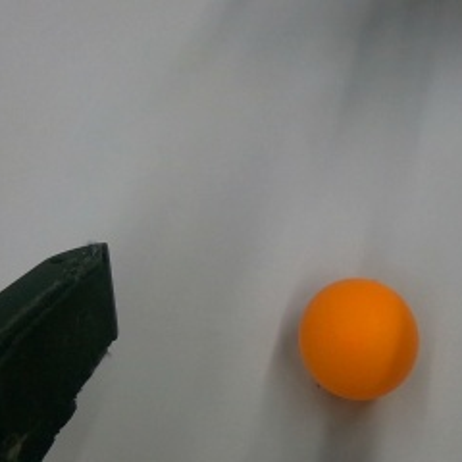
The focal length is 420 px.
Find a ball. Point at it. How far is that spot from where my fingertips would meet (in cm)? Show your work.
Where the fingertips would meet: pixel (316, 258), depth ≈ 11.4 cm
Ball: pixel (360, 339), depth ≈ 13.2 cm
Forward = object depth − fingertip depth = 13.2 − 11.4 = 1.8 cm
Right of the fingertips ≈ 1.6 cm
Down from the fingertips ≈ 2.7 cm
Distance = √(forward² + right² + down²) = √(1.8² + 1.6² + 2.7²) = 3.6 cm
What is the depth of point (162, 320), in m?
0.179
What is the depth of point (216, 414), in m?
0.159
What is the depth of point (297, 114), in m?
0.227
